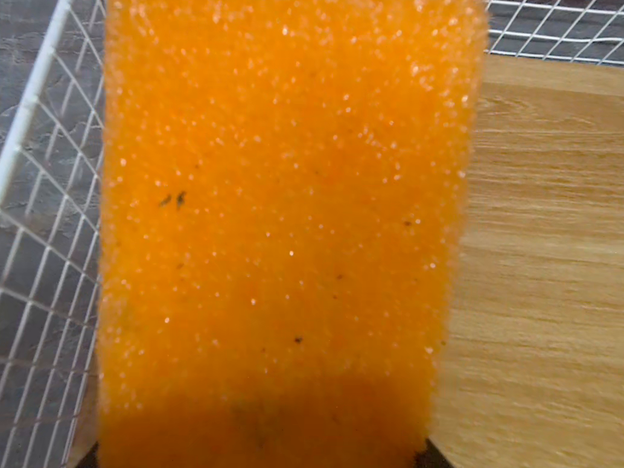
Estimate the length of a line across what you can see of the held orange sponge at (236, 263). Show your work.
Real span ≈ 6.5 cm
Edge pixels: (101, 257), (453, 273)
Span in pixels = sqrt((453 - 101)^2 + (273 - 257)^2) = 352 px
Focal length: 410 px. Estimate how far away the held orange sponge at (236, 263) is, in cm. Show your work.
Depth = focal length * real span / span in pixels = 410 * 6.5 / 352 = 7.6 cm
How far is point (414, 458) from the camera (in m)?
0.08
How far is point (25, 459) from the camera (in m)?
0.14
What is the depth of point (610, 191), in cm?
16.4
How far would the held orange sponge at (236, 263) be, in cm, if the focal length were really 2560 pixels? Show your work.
Depth = focal length * real span / span in pixels = 2560 * 6.5 / 352 = 47.3 cm
